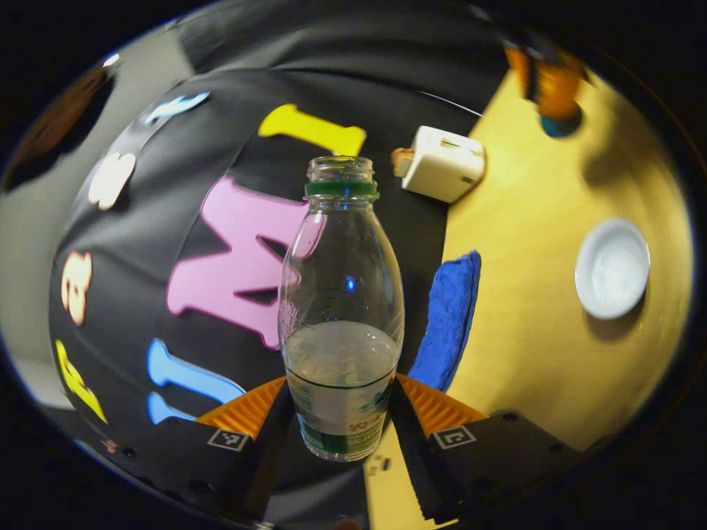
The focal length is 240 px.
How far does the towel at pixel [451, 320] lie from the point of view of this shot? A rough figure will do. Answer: 43 cm
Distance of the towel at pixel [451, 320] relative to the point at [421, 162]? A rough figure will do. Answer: 37 cm
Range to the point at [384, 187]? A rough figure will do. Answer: 58 cm
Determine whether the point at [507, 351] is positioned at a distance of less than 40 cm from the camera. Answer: Yes
